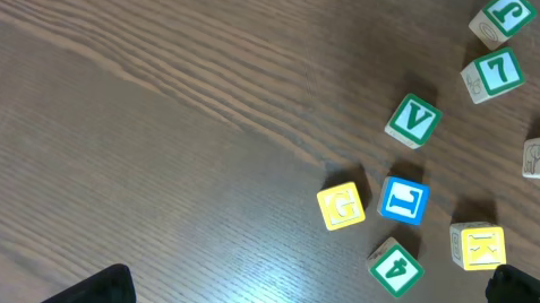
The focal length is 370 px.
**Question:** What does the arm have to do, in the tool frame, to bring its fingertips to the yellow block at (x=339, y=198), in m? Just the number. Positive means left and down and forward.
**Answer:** [-0.024, 0.077, 0.164]

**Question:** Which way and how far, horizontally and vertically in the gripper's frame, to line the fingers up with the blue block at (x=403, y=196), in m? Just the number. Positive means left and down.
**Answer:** [-0.072, 0.073]

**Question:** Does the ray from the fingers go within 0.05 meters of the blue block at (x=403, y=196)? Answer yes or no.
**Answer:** no

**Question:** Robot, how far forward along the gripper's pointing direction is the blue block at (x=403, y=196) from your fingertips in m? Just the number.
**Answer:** 0.161

